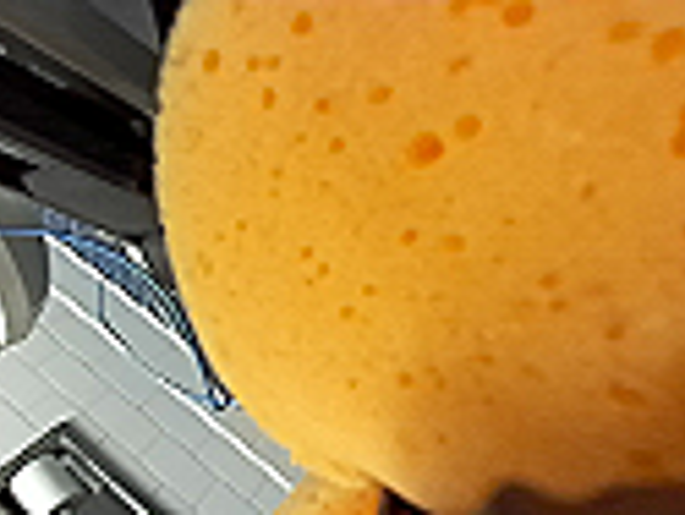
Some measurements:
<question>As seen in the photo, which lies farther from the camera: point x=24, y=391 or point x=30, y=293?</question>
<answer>Point x=24, y=391 is the more distant one.</answer>
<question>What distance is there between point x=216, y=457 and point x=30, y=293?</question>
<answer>Approximately 26.8 inches.</answer>
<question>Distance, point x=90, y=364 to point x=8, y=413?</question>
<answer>My estimate is 7.4 inches.</answer>
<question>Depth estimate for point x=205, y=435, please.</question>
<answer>Maybe 45.7 inches.</answer>
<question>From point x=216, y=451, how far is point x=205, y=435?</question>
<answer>That's roughly 1.9 inches.</answer>
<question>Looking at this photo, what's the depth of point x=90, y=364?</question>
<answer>47.2 inches or so.</answer>
